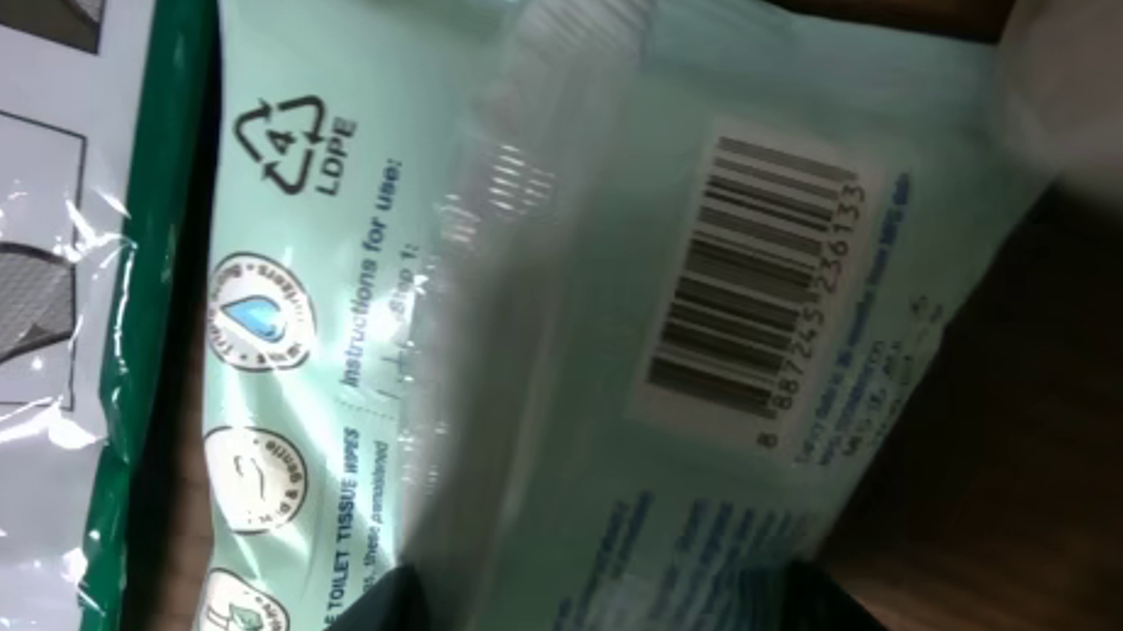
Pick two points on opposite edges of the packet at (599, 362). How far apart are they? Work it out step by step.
Physical size ≈ 4.9 cm
Edge pixels: (431, 273), (846, 494)
Size in pixels = sqrt((846 - 431)^2 + (494 - 273)^2) = 470 px
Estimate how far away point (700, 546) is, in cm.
8.4
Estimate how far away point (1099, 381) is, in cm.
9.1
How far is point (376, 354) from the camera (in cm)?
8.2
